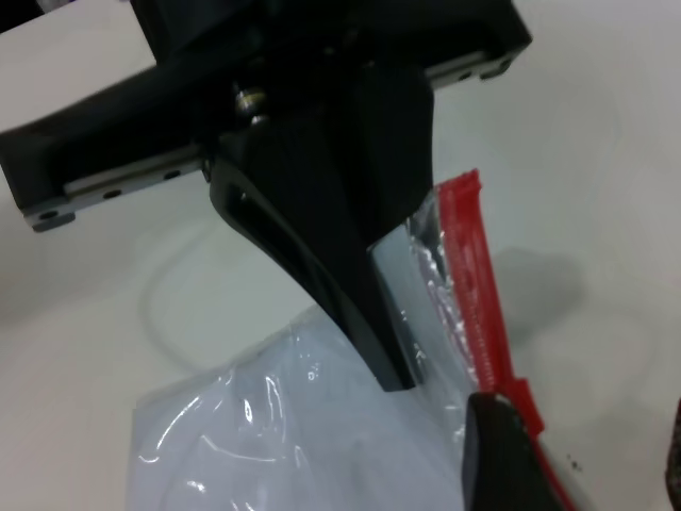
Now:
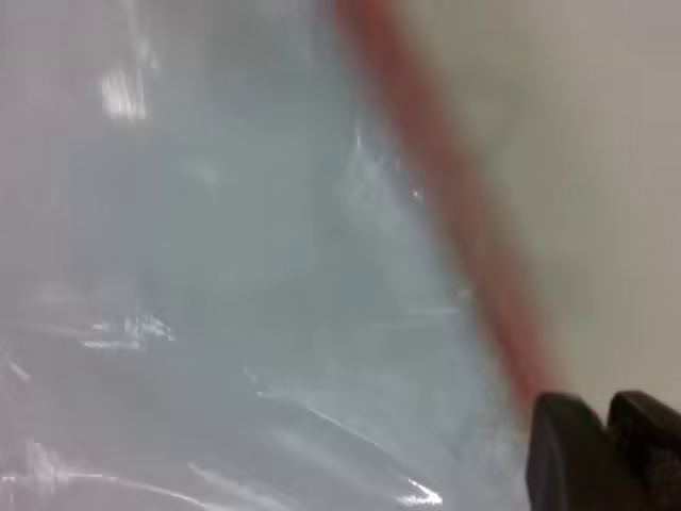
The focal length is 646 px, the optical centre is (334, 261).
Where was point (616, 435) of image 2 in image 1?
on the gripper
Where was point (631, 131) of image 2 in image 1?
out of view
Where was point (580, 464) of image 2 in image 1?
on the gripper
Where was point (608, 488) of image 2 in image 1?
on the gripper
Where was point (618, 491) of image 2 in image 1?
on the gripper
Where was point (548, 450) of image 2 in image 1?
on the gripper
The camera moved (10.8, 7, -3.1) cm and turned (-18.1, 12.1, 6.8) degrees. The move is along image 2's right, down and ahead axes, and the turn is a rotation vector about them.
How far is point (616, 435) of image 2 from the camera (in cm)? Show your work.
In image 1: it moves with the camera, so can't triangulate
Depth ≈ 10.9 cm
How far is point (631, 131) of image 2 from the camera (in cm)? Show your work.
In image 1: out of view, so can't triangulate
Depth ≈ 26.4 cm
